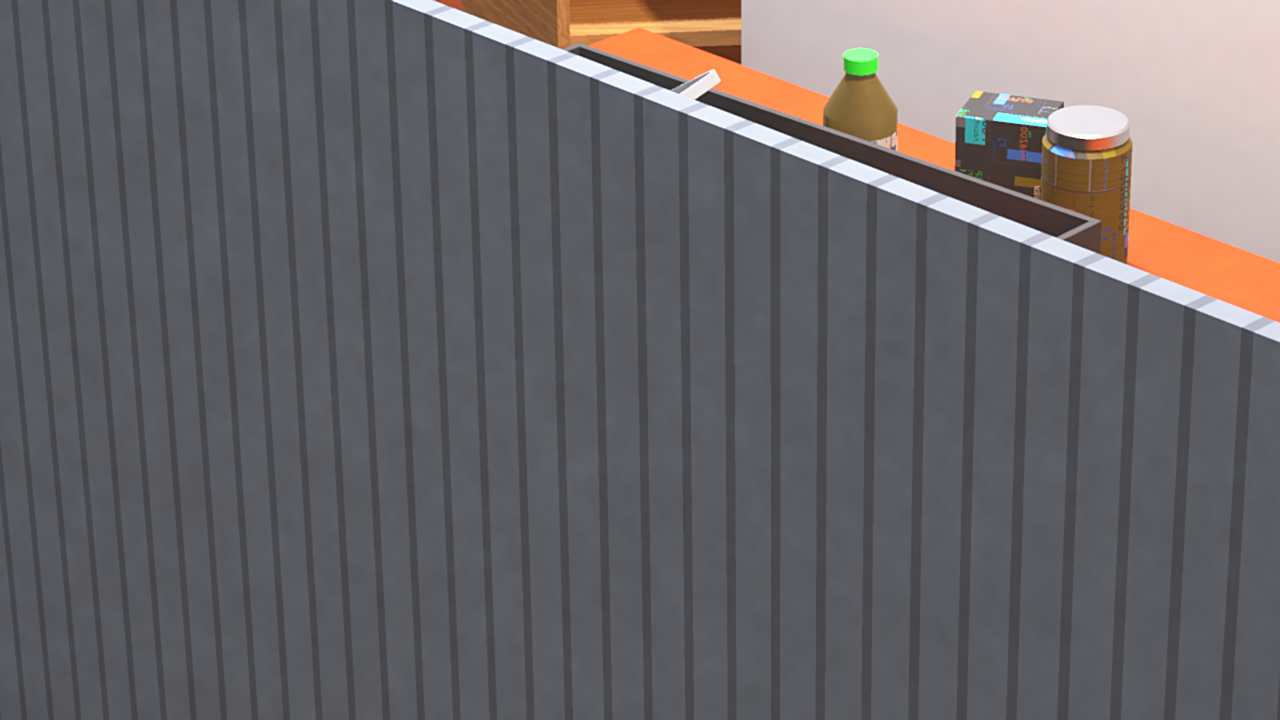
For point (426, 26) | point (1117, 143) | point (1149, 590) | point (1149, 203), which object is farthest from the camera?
point (1149, 203)

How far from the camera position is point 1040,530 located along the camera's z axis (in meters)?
2.476

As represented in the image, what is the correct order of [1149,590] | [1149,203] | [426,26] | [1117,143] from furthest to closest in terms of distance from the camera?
1. [1149,203]
2. [1117,143]
3. [426,26]
4. [1149,590]

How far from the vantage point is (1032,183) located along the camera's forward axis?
3459 millimetres

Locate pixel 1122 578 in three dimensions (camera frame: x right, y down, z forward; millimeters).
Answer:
(296, 134, 2435)

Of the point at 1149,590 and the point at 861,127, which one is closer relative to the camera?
the point at 1149,590

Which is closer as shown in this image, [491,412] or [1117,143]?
[491,412]

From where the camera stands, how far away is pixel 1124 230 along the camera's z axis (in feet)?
11.212

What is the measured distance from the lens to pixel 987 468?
2.493 metres

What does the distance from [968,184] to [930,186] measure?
1.71 inches

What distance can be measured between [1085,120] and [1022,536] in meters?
0.969

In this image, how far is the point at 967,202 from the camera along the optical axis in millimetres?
3338

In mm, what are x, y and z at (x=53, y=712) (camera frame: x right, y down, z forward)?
(-514, 309, 3481)

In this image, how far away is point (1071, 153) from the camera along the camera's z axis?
3.374m

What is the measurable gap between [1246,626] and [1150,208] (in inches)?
56.49

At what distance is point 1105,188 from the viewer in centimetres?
338.3

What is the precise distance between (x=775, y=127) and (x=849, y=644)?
913mm

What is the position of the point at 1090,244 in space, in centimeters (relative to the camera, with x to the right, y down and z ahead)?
(36.8, -9.4, 324.7)

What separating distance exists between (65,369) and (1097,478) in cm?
114.4

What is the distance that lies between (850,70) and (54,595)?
2.699ft

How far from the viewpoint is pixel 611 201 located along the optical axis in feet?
8.811

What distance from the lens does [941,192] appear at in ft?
11.010
